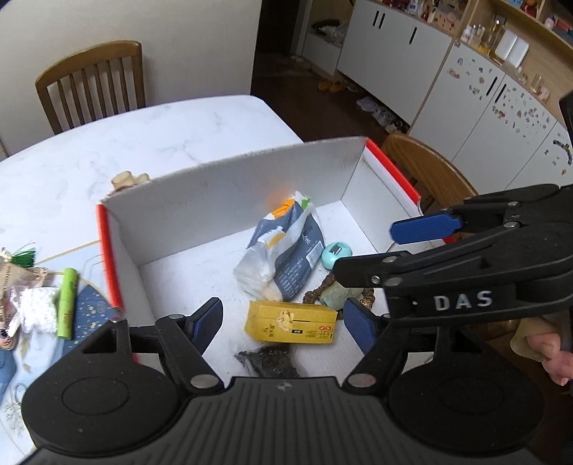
(1) Which is further off, the yellow carton near (292, 322) or the spot at pixel (435, 34)?
Solution: The spot at pixel (435, 34).
(2) I'm trying to tell which is farther from the camera, the spot at pixel (107, 53) or the blue patterned cloth near (90, 311).
Solution: The spot at pixel (107, 53).
(3) Please report the distance between the lens and the spot at pixel (491, 157). I need it in cm.
Solution: 117 centimeters.
(4) does the green tube near (67, 304) sit further than 34 centimeters away from the lens
Reply YES or NO.
Solution: NO.
(5) What is the Euclidean distance between the green tube near (67, 304) and the blue patterned cloth near (90, 311)? I need it in cm.
Solution: 3 centimeters.
